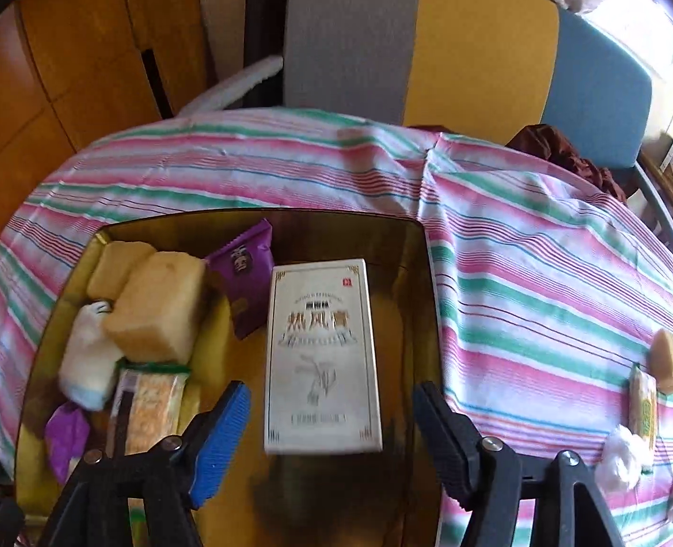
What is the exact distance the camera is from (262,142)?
1.083ft

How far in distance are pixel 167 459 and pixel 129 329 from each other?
11.6cm

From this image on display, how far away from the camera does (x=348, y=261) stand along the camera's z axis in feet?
0.511

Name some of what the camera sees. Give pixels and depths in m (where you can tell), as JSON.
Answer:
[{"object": "cream carton", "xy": [323, 354], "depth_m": 0.128}, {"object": "yellow-green wrapped bar", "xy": [644, 408]}, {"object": "gold tin tray", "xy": [413, 268], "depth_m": 0.187}]

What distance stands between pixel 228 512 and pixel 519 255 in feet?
0.982

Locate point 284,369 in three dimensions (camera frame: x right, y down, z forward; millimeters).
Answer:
(-23, 43, 125)

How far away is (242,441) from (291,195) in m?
0.214

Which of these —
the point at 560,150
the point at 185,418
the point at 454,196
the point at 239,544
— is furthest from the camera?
the point at 560,150

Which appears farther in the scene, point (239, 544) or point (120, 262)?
point (120, 262)

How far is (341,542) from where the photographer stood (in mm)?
113

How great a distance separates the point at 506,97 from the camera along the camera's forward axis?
570 mm

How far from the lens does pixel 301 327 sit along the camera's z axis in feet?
0.447

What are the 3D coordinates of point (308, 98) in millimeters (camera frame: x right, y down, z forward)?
(-81, -537, 775)

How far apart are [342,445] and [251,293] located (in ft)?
0.360

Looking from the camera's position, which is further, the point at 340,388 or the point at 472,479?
the point at 340,388

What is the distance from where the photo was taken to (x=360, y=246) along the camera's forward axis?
197mm

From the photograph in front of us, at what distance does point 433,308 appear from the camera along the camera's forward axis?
0.460 feet

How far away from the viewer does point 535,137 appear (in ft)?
1.377
